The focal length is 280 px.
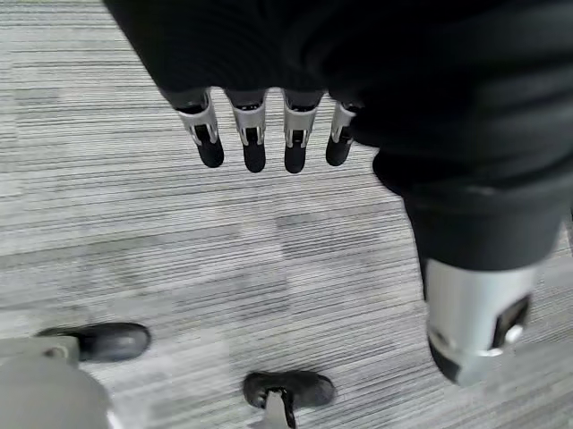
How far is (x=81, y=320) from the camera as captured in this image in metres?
0.53

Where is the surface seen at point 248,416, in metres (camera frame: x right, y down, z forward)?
(-0.094, 0.392, 0.591)

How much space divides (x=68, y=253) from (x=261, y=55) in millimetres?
634

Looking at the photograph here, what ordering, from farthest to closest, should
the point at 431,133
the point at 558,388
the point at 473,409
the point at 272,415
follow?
1. the point at 558,388
2. the point at 473,409
3. the point at 272,415
4. the point at 431,133

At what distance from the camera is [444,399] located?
72.9cm

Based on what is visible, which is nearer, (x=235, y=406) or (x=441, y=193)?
(x=441, y=193)

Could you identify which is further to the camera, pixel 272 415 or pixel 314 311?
pixel 314 311

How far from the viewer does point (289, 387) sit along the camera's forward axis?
22.99 inches

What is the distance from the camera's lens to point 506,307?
67 mm

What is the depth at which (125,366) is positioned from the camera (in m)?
0.54

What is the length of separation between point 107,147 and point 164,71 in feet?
2.06

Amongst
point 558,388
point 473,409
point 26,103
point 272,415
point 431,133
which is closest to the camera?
point 431,133

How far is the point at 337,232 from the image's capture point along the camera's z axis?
0.69 metres

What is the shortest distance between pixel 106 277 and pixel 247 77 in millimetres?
600

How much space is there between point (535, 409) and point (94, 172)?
4.349 feet

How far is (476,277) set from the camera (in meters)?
0.06

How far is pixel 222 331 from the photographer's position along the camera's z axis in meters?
0.59

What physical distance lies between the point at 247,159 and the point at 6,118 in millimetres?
653

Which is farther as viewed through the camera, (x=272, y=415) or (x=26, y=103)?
(x=26, y=103)

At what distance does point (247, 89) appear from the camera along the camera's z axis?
0.280 feet

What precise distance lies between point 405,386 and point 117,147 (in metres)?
0.86

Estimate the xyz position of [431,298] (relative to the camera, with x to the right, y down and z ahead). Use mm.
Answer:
(35, 17, 71)

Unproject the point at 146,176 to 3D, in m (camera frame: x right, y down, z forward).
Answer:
(-0.309, -0.116, 0.592)
